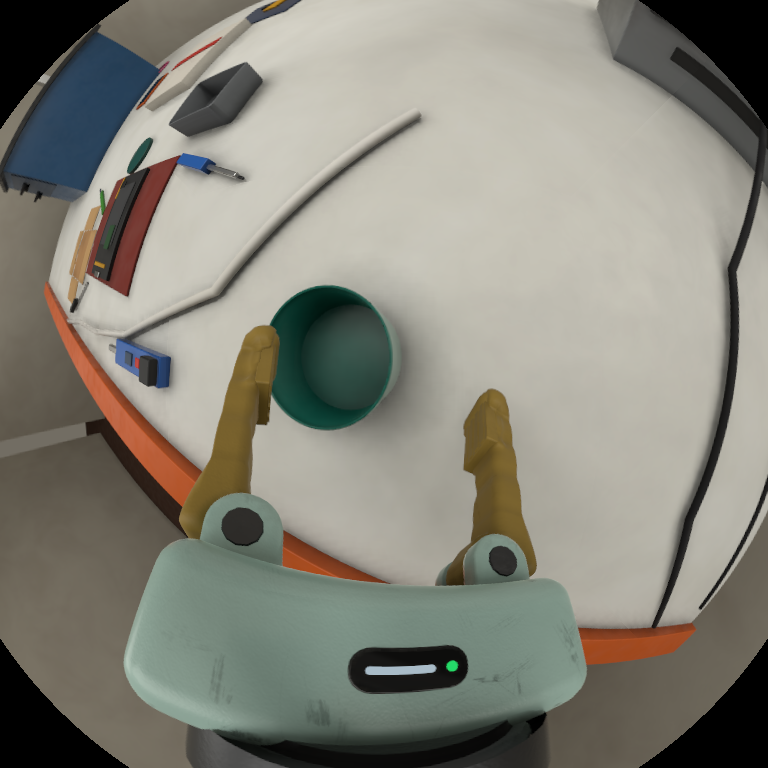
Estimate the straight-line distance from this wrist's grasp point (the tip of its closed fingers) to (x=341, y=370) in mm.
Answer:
78

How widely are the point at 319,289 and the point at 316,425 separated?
3.33 inches

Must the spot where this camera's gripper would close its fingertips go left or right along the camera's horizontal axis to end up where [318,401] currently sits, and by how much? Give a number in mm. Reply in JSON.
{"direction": "left", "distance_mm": 48}

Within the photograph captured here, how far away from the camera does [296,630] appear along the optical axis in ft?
0.09

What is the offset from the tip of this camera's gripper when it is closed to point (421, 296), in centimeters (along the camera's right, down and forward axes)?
(2.9, -6.1, 5.3)

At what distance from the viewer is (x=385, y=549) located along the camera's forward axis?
0.22 m

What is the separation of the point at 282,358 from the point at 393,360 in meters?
0.09

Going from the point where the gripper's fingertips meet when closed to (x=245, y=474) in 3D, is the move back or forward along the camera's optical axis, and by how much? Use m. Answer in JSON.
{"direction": "back", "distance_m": 0.073}

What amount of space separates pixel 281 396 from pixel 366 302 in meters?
0.09

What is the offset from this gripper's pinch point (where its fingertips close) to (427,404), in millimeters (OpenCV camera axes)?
(33, 16, 60)

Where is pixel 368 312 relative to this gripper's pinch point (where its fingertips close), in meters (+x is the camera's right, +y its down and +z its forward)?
(-0.009, -0.051, 0.062)

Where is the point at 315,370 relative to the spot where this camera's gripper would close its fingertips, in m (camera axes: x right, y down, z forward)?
(-0.051, -0.009, 0.076)

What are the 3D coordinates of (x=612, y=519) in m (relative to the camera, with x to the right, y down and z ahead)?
(0.200, 0.119, 0.164)

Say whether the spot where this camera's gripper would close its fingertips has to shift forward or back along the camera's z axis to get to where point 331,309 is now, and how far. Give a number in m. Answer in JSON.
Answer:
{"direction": "forward", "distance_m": 0.068}

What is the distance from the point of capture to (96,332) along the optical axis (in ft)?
1.01

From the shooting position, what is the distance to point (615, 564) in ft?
0.54

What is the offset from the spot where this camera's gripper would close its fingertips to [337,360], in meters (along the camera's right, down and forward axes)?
(-0.033, -0.016, 0.071)

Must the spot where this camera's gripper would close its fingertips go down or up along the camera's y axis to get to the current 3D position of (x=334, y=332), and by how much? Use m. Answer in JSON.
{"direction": "up", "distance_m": 0.038}

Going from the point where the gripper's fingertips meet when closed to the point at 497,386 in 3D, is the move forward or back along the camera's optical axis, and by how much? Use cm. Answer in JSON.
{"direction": "forward", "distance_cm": 4.7}

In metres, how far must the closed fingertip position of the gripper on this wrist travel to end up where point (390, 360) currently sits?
0.02
